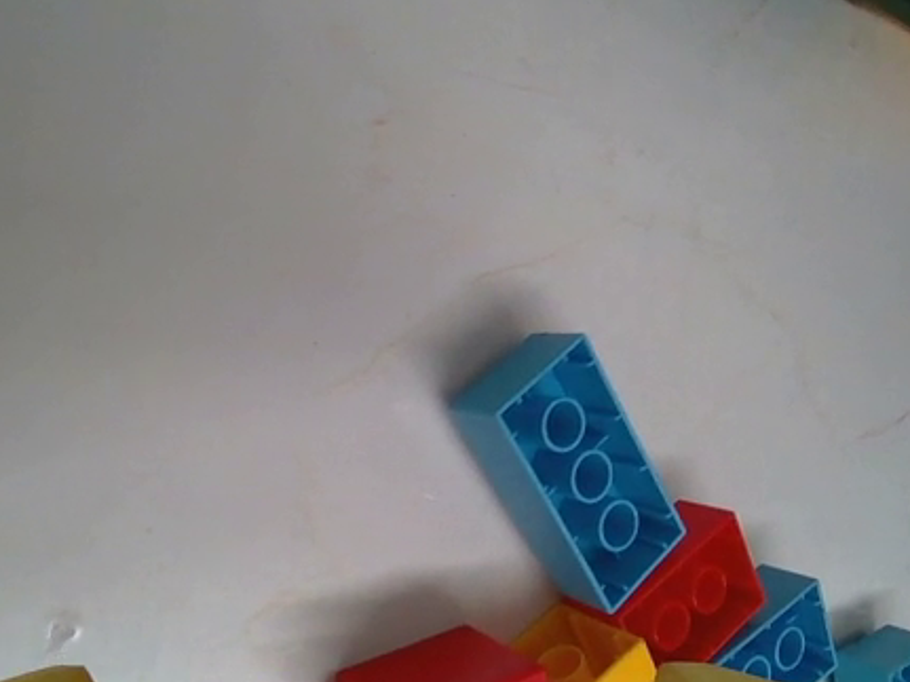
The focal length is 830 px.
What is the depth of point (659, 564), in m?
0.22
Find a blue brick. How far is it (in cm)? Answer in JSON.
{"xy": [784, 645], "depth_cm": 24.6}
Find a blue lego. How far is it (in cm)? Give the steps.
Location: (550, 433)
Opposite edges: (505, 355), (642, 581)
Span in the image = √((642 − 505)² + (581 − 355)²) = 264 px
Physical span ≈ 6.7 cm
Depth = focal length × physical span / span in the image = 830 × 6.7 / 264 = 21.1 cm
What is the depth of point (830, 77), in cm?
26.5
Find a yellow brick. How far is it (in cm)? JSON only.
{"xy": [600, 670], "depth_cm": 20.9}
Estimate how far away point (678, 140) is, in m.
0.24
